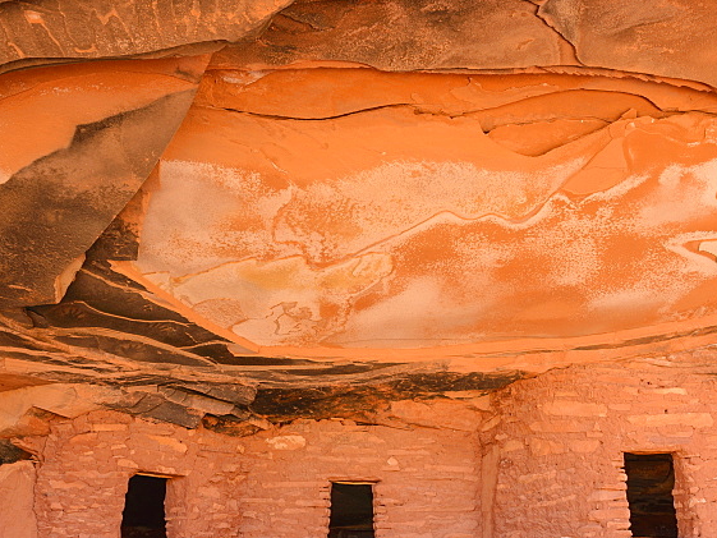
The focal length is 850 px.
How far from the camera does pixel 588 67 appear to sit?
12.4ft

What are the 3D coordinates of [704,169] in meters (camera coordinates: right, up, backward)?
(1.86, 0.53, -4.57)

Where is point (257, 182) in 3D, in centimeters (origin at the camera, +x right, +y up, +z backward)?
(-52, 45, -444)

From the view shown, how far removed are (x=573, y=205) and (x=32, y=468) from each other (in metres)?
4.06

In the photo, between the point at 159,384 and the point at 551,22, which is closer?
the point at 551,22

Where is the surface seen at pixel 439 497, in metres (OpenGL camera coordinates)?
(0.62, -1.75, -6.46)

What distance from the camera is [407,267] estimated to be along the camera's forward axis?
16.7 feet

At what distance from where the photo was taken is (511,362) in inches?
232

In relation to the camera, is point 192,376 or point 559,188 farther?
point 192,376

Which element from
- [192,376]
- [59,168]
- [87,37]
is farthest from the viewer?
[192,376]

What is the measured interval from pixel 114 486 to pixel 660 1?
4742 millimetres

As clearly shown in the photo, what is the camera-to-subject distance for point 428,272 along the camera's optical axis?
5.15 metres

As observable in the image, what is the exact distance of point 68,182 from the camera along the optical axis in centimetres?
403

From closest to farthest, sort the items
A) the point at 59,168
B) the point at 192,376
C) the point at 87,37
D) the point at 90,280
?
the point at 87,37 → the point at 59,168 → the point at 90,280 → the point at 192,376

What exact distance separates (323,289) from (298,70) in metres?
1.66

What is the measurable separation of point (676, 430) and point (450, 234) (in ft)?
6.56

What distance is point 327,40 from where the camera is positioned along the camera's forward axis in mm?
3629

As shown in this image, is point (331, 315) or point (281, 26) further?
point (331, 315)

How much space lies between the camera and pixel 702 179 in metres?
4.64

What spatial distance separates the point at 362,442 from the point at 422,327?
4.59 ft

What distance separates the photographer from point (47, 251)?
439cm

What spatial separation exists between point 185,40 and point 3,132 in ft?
3.81

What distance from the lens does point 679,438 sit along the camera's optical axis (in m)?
5.35
